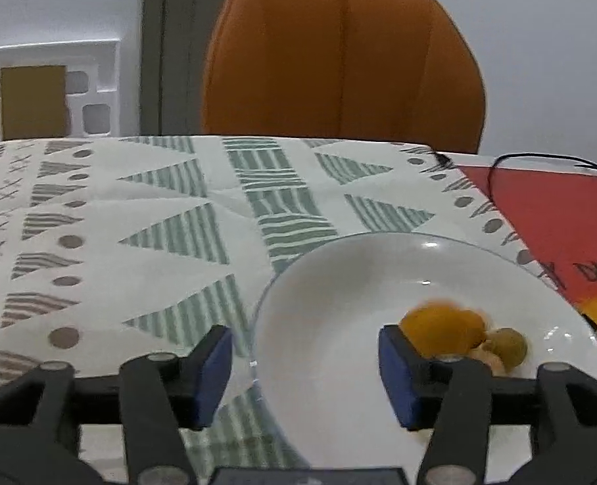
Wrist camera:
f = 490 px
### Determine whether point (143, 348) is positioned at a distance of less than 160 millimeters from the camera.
Nope

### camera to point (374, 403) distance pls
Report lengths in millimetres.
250

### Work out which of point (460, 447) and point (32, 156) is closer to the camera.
point (460, 447)

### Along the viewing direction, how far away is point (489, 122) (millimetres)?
1209

